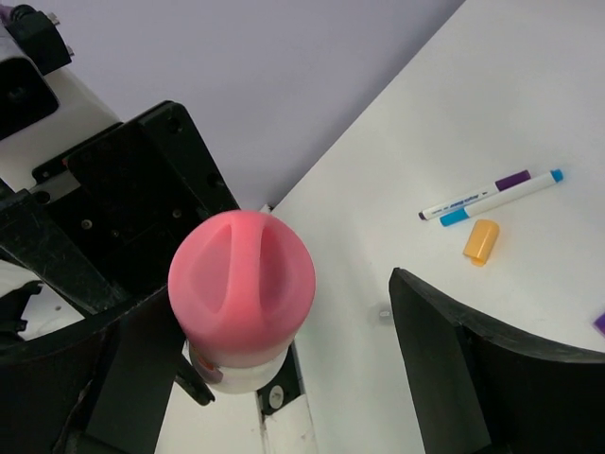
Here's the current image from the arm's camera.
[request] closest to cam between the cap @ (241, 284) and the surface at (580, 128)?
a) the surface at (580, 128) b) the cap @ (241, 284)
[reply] b)
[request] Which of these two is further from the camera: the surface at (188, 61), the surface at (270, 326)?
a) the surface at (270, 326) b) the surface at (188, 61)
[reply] b)
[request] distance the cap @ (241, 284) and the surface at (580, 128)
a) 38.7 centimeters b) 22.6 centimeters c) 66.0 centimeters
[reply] a)
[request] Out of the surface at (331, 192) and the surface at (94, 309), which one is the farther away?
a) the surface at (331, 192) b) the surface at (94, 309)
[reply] a)
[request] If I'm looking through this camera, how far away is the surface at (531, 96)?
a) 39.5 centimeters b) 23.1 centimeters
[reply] a)
